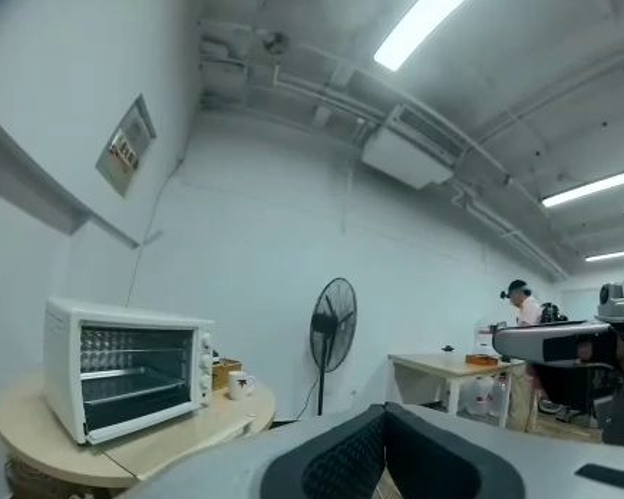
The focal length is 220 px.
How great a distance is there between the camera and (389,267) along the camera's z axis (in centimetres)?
234.8

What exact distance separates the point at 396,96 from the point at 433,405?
12.216ft

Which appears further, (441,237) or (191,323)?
(441,237)

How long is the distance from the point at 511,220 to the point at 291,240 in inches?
147.68

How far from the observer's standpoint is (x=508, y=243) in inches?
124.40

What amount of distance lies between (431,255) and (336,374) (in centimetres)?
189.9

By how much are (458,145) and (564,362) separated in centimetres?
267.0

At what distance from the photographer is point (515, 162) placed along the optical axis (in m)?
2.16

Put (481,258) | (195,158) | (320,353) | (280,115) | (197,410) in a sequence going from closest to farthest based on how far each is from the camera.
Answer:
(197,410), (320,353), (195,158), (280,115), (481,258)

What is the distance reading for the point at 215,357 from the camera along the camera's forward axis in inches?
31.86

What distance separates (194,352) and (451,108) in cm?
299.4

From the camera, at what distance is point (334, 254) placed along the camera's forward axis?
2241 millimetres

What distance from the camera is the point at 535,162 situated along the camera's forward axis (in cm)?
196.9

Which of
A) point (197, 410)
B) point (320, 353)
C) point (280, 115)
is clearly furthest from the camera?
point (280, 115)

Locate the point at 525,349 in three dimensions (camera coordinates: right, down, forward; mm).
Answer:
(174, 77, 110)

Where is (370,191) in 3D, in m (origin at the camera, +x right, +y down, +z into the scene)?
(0.669, -0.711, 2.551)

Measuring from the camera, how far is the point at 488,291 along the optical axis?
2.69 metres

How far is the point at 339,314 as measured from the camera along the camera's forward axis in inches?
72.64

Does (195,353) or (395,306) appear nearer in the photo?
(195,353)

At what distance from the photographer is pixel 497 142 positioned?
206.9 centimetres

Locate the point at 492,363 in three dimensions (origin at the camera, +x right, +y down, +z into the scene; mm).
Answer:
(1595, 996, 1320)

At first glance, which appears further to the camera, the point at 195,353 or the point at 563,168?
the point at 563,168

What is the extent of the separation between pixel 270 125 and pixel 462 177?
2.52 m
